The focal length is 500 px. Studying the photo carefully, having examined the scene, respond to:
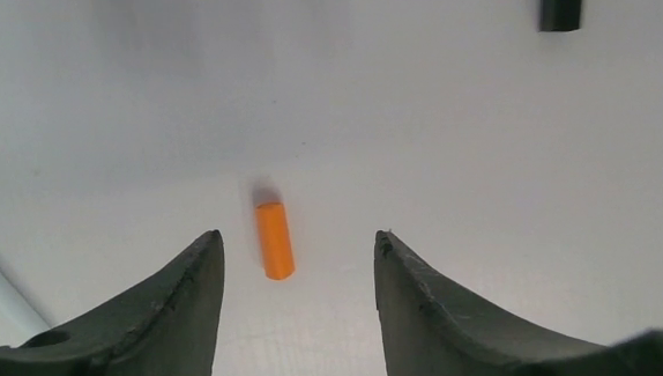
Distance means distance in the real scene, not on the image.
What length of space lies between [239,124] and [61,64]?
7.3 centimetres

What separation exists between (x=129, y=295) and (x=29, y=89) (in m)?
0.14

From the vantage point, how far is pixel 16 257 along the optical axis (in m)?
0.20

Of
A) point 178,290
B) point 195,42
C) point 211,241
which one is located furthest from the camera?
point 195,42

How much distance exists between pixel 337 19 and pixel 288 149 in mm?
56

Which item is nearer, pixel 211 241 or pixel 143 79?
pixel 211 241

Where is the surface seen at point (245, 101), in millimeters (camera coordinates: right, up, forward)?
(-35, 35, 198)

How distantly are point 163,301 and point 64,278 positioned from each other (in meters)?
0.14

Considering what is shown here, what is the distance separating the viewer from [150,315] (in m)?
0.08

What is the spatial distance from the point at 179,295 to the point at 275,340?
133 millimetres

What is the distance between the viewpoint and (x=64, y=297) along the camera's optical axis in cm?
20.4

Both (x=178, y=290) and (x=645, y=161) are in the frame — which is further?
(x=645, y=161)

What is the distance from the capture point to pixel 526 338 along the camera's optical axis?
0.237 feet

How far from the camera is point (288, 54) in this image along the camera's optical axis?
0.20m

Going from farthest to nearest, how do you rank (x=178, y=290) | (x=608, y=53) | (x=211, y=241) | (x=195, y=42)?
1. (x=608, y=53)
2. (x=195, y=42)
3. (x=211, y=241)
4. (x=178, y=290)

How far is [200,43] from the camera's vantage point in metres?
0.19

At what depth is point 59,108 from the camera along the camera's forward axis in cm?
19.0

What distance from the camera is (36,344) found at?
7.2cm

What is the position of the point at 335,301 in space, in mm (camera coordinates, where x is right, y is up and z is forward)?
(1, -49, 218)

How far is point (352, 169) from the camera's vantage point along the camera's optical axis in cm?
20.8

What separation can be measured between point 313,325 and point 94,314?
144 mm

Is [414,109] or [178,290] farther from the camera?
[414,109]

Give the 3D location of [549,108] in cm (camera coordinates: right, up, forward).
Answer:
(9.1, 3.4, 21.3)
